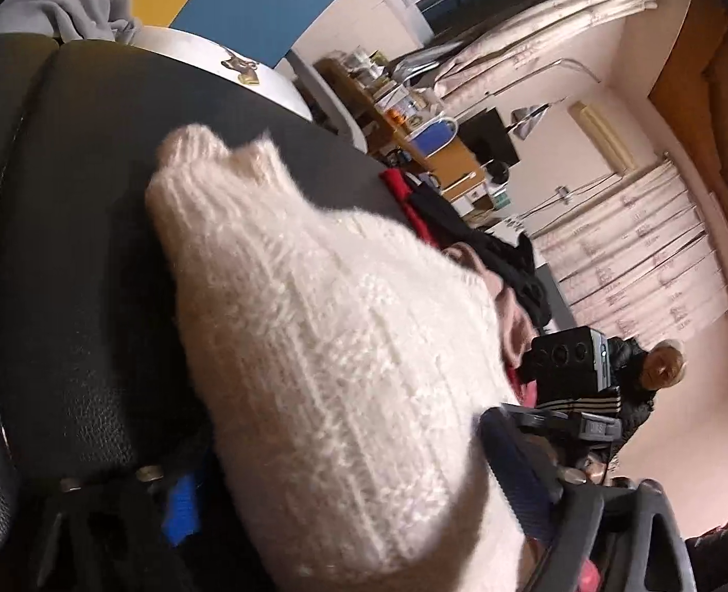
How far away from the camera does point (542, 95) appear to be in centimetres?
171.9

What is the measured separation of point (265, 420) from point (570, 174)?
331.3cm

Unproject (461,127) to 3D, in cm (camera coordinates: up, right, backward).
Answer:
(129.3, 73.4, -209.4)

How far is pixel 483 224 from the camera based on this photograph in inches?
111.76

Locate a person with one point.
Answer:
(640, 386)

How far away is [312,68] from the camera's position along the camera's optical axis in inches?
28.58

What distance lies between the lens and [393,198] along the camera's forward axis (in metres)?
0.514

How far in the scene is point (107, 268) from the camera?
3.91 inches

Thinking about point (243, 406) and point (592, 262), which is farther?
point (592, 262)

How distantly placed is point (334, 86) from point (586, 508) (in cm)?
142.9

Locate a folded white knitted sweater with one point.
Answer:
(316, 319)

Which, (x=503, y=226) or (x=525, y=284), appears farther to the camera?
(x=503, y=226)

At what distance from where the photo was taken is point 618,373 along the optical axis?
92.2 cm

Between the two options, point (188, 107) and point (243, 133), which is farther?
point (243, 133)

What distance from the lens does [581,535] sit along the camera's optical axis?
0.044 m

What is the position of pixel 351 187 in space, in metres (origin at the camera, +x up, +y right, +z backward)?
(0.136, -0.015, -0.381)

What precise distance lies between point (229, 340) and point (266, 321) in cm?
1.3

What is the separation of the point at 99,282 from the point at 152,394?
0.166 feet

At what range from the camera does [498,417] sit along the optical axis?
0.104m
